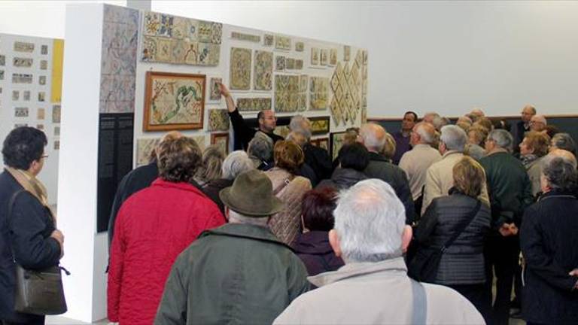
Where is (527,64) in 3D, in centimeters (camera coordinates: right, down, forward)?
(450, -186, 1524)

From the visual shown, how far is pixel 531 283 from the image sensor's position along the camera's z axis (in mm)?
5582

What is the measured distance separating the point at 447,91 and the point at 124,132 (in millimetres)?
9857

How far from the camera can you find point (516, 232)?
23.7 ft

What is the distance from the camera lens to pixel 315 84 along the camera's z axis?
37.3 ft

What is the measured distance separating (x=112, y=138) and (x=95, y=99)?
1.25ft

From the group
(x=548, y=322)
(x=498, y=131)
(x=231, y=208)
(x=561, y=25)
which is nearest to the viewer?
(x=231, y=208)

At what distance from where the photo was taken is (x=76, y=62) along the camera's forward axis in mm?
7242

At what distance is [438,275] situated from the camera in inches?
232

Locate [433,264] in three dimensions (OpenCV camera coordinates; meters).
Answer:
(1.06, 0.75, 5.89)

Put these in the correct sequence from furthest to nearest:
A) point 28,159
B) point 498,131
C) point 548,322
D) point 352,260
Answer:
point 498,131, point 548,322, point 28,159, point 352,260

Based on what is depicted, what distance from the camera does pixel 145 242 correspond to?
14.4ft

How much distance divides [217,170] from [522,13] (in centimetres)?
1092

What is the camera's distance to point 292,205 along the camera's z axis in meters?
5.93

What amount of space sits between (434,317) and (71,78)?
5.65 metres

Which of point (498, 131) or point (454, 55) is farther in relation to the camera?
point (454, 55)

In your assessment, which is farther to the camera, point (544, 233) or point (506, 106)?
point (506, 106)

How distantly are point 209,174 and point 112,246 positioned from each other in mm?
1376

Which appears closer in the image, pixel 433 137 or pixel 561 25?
pixel 433 137

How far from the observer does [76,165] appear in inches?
286

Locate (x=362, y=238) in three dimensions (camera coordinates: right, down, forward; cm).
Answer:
(22, 22, 238)

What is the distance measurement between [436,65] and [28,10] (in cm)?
881

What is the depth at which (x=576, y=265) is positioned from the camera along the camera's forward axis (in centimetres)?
546
